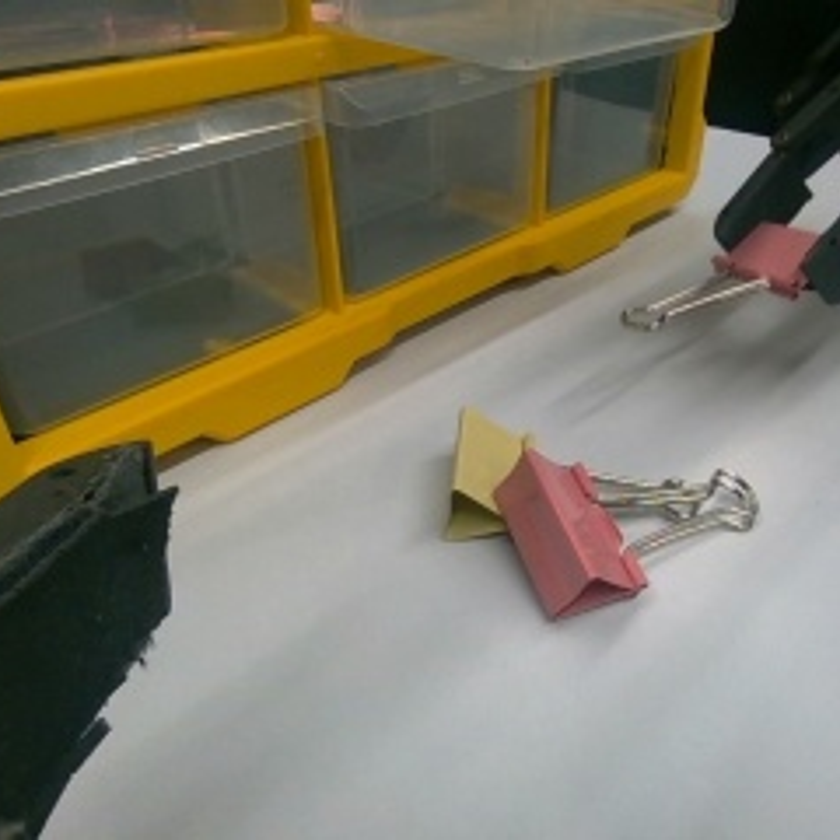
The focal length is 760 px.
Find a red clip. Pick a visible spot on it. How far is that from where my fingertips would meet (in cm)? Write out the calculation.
Where the fingertips would meet: pixel (529, 470), depth ≈ 11.4 cm
Red clip: pixel (586, 572), depth ≈ 18.9 cm
Ahead = object depth - fingertip depth = 18.9 - 11.4 = 7.5 cm
Right of the fingertips ≈ 2.1 cm
Down from the fingertips ≈ 3.0 cm
Total distance = √(ahead² + right² + down²) = √(7.5² + 2.1² + 3.0²) = 8.3 cm
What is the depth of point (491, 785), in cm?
16.6
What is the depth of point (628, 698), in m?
0.184
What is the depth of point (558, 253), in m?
0.365
